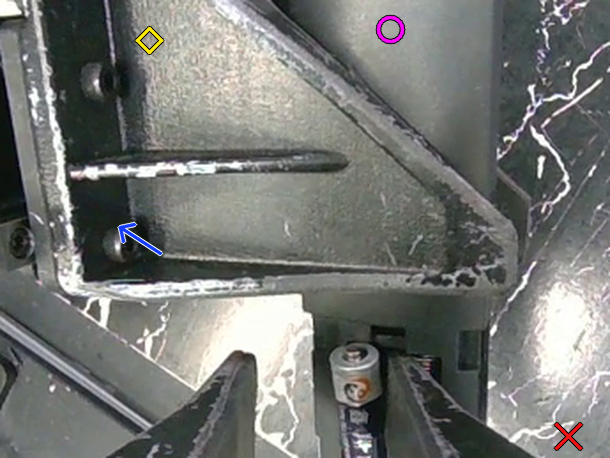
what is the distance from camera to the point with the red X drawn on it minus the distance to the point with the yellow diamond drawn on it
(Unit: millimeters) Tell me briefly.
by 204 millimeters
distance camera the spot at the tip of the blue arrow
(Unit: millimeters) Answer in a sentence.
Its depth is about 136 millimeters.
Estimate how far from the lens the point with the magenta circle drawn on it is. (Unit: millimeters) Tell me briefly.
120 millimeters from the camera.
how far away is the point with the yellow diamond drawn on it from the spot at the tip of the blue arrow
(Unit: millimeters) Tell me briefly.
Roughly 35 millimeters.
